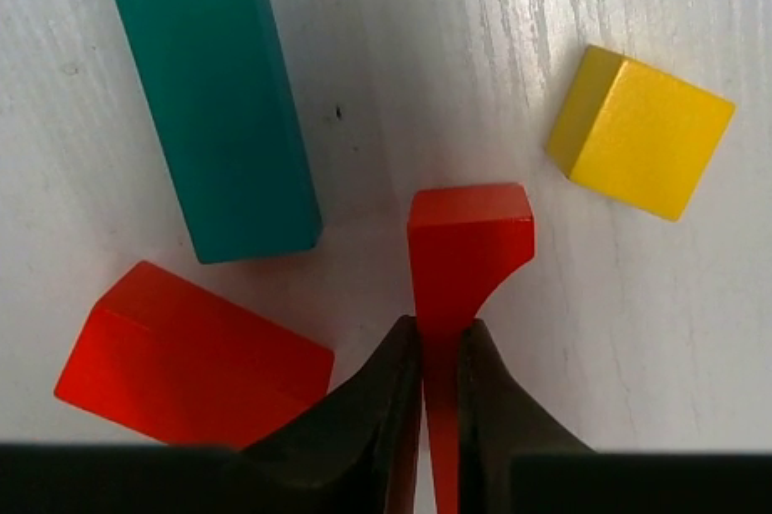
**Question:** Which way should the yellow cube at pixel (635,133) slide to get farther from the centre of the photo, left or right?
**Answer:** right

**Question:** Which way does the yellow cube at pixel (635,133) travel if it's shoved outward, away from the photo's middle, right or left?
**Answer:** right

